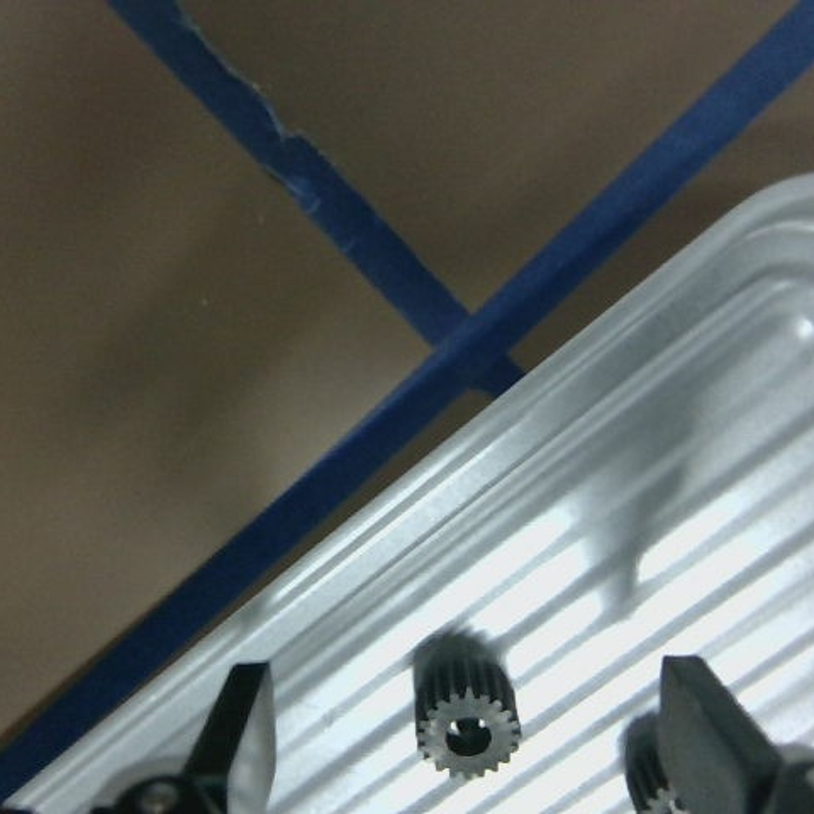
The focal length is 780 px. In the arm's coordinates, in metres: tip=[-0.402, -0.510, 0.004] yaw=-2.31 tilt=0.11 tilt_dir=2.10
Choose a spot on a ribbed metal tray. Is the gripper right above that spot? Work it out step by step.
Ribbed metal tray: pixel (741, 426)
Going straight down, the gripper lands at: (465, 696)
Error right in the picture ≈ 0.054 m
Error up in the picture ≈ 0.055 m
Picture right, in the arm's axes = (cos(yaw), sin(yaw)) = (cos(-2.31), sin(-2.31)) = (-0.674, -0.739)
Picture up, in the arm's axes = (-sin(yaw), cos(yaw)) = (0.739, -0.674)
Move = error right · picture right + error up · picture up = 0.054 · (-0.674, -0.739) + 0.055 · (0.739, -0.674) = (0.004, -0.077) m
Goal = tip + move = (-0.402, -0.510) + (0.004, -0.077) = (-0.398, -0.587) m
Length of the move = √(0.004² + (-0.077)²) = 0.077 m
Lined up (within 0.02 m)? 0.077 ≥ 0.02, so no
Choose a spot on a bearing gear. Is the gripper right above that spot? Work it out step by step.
Bearing gear: pixel (465, 721)
Going straight down, the gripper lands at: (465, 696)
Error right in the picture ≈ 0.000 m
Error up in the picture ≈ -0.006 m
Picture right, in the arm's axes = (cos(yaw), sin(yaw)) = (cos(-2.31), sin(-2.31)) = (-0.674, -0.739)
Picture up, in the arm's axes = (-sin(yaw), cos(yaw)) = (0.739, -0.674)
Move = error right · picture right + error up · picture up = 0.000 · (-0.674, -0.739) + (-0.006) · (0.739, -0.674) = (-0.004, 0.004) m
Goal = tip + move = (-0.402, -0.510) + (-0.004, 0.004) = (-0.406, -0.506) m
Length of the move = √((-0.004)² + 0.004²) = 0.006 m
Lined up (within 0.02 m)? 0.006 < 0.02, so yes
